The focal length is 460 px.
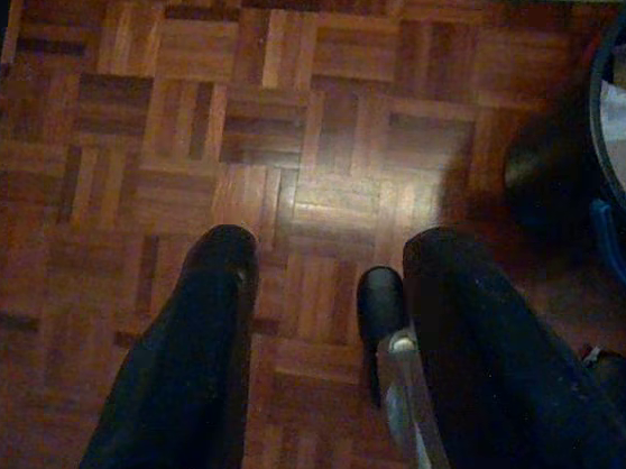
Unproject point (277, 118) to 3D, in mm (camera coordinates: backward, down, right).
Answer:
(-664, -171, -53)

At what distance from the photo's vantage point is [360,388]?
25.23 inches

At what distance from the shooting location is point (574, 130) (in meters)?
0.39

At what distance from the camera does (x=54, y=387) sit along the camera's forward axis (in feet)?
2.16

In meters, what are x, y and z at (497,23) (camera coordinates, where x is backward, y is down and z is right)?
(-0.649, -0.305, 0.265)

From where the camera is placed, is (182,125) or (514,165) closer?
(514,165)

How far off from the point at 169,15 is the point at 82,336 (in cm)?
50.2

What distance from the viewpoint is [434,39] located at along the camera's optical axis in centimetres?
65.5

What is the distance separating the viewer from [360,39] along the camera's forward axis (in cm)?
66.1

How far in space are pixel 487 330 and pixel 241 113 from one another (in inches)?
25.33

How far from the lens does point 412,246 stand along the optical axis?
10.5 cm

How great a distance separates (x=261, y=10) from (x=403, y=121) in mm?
271

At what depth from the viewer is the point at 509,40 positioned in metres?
0.65

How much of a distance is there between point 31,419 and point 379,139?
2.152ft

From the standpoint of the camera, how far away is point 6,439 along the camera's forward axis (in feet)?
2.17

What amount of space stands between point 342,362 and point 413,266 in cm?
57.1

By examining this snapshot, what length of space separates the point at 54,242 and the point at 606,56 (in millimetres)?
714

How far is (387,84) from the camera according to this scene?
2.157ft

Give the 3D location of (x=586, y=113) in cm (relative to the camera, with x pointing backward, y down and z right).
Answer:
(-36.7, -9.7, 22.0)

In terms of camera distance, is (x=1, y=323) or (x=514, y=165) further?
(x=1, y=323)
